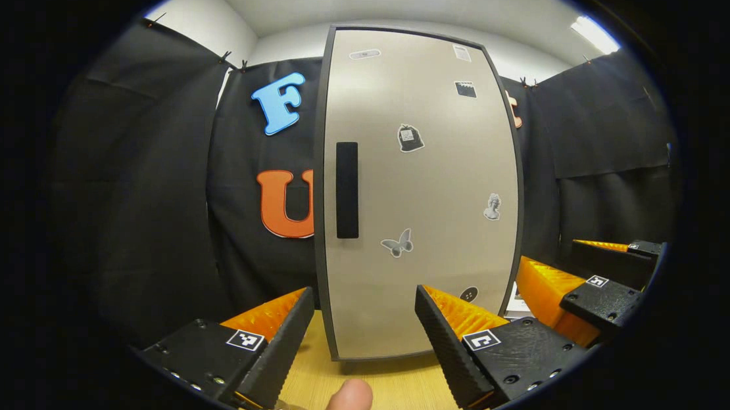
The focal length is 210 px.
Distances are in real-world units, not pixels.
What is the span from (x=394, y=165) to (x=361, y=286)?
23.6 centimetres

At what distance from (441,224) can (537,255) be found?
104.4 cm

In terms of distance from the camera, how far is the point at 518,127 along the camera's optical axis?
87.6 centimetres

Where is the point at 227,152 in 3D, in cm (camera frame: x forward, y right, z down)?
(83.5, -67.2, -27.9)

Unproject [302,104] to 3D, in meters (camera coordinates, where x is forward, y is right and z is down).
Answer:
(0.875, -0.304, -0.547)

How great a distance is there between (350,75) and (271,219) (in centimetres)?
71.7

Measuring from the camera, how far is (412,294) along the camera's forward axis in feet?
1.105

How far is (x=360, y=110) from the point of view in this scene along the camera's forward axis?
0.333 meters

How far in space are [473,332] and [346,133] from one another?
340mm

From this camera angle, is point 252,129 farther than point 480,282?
Yes

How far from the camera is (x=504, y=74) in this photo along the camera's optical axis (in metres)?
0.862

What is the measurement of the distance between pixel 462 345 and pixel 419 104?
396 millimetres

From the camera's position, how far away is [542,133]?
0.871 meters

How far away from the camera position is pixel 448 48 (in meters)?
0.345

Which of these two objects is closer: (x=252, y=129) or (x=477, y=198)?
(x=477, y=198)

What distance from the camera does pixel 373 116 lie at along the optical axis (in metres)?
0.334

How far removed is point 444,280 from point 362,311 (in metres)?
0.160

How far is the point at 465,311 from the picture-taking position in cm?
10.0

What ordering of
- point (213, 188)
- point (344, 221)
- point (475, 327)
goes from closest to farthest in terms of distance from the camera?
point (475, 327) → point (344, 221) → point (213, 188)

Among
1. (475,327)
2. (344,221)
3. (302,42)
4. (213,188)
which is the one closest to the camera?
(475,327)

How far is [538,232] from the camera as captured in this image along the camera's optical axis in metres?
0.872

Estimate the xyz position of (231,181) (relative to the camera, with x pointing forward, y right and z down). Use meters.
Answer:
(0.832, -0.619, -0.119)

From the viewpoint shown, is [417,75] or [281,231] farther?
[281,231]
